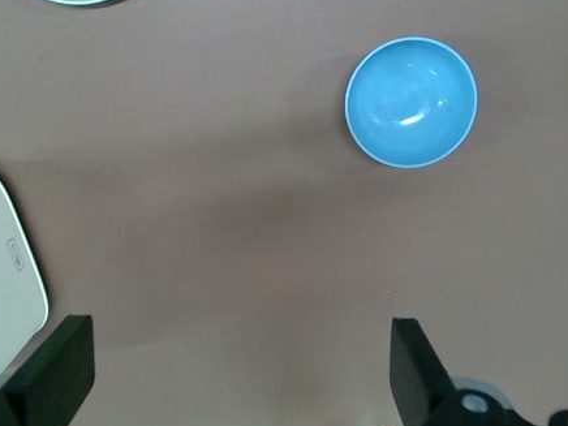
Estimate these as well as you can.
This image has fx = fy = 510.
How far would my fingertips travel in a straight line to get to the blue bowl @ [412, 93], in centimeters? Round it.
43 cm
